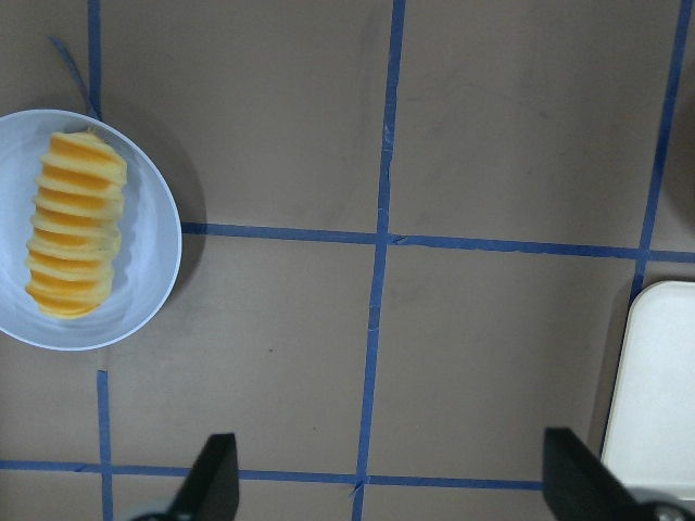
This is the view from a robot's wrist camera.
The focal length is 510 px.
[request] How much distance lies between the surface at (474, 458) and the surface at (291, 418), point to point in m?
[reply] It comes to 0.184 metres.
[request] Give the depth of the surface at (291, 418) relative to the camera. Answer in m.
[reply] Maybe 0.482 metres.
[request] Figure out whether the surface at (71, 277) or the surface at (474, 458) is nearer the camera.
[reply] It's the surface at (71, 277).
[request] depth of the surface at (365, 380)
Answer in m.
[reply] It's about 0.476 metres away.
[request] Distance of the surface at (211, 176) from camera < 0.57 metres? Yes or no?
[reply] yes
